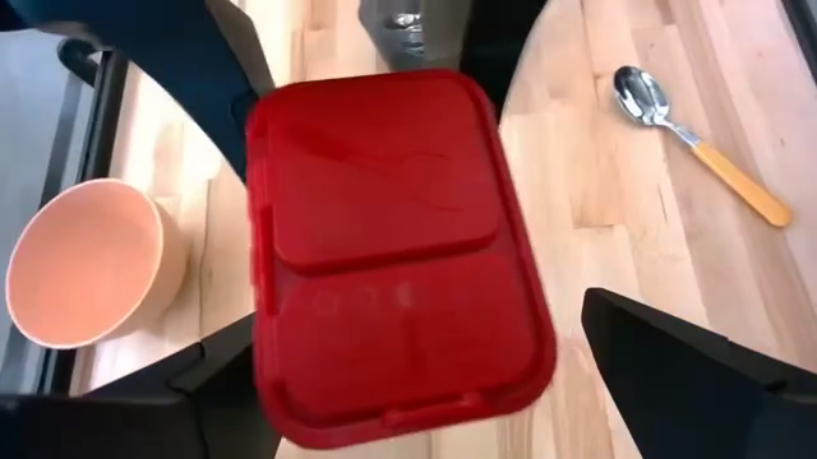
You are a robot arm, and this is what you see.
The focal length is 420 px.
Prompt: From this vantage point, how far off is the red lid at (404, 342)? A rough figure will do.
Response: 6 centimetres from the camera.

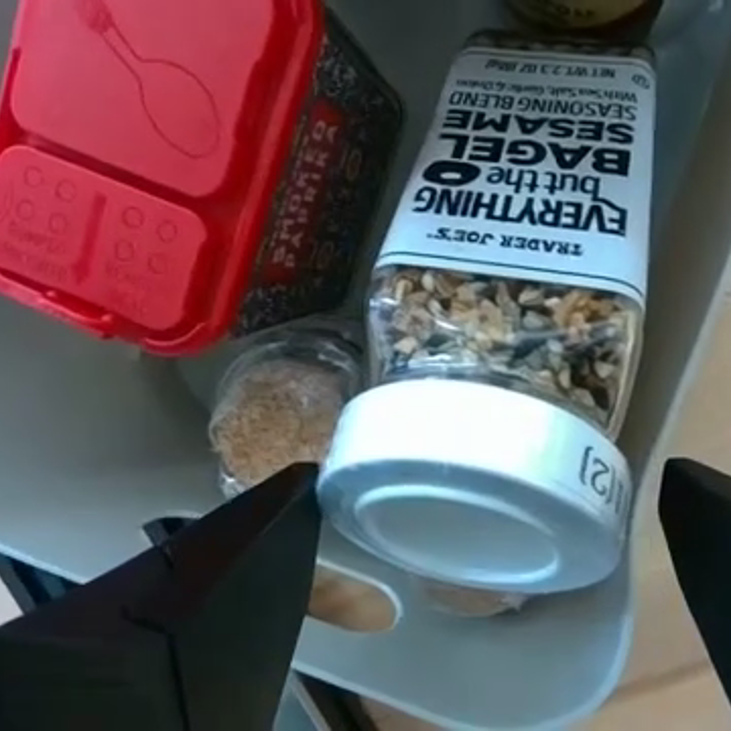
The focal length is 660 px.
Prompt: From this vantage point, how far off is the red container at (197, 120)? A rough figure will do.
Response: 10 centimetres from the camera.

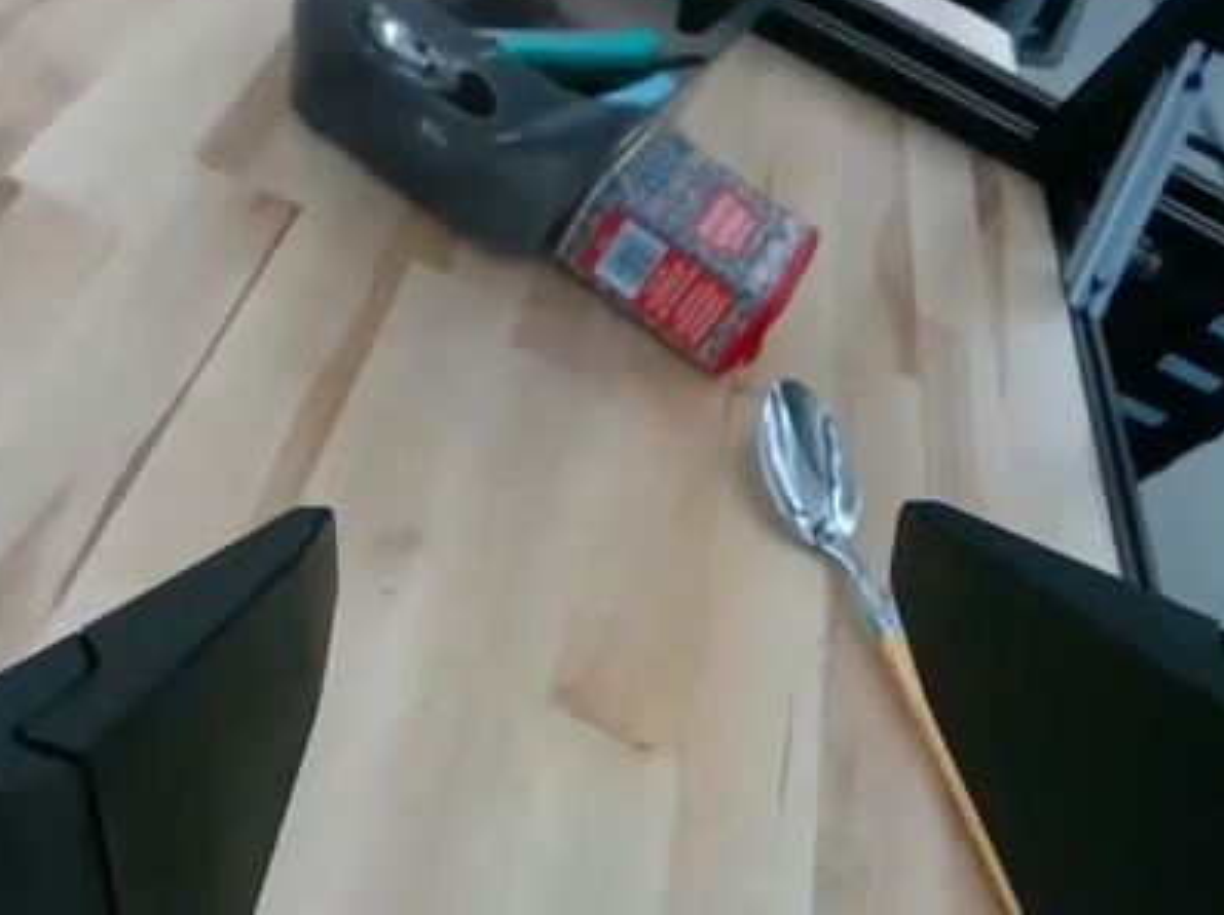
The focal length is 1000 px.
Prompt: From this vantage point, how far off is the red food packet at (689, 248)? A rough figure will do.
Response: 36 centimetres from the camera.

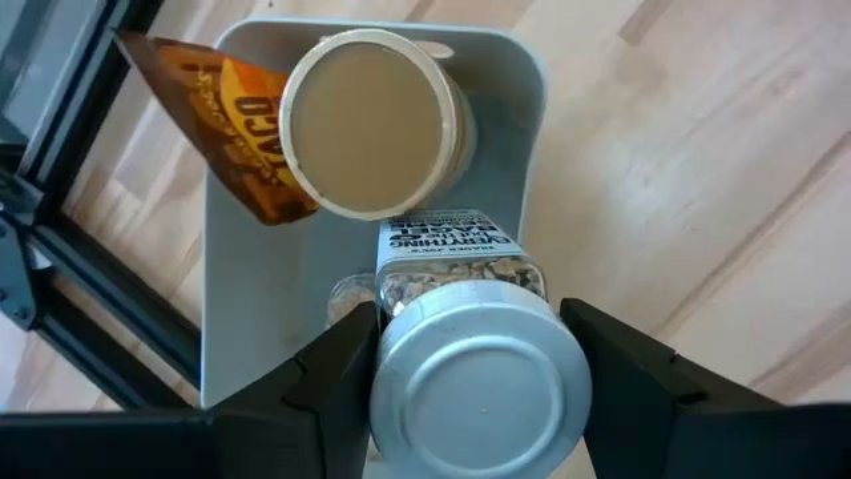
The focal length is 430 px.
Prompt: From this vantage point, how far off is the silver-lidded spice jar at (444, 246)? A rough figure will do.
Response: 12 centimetres from the camera.

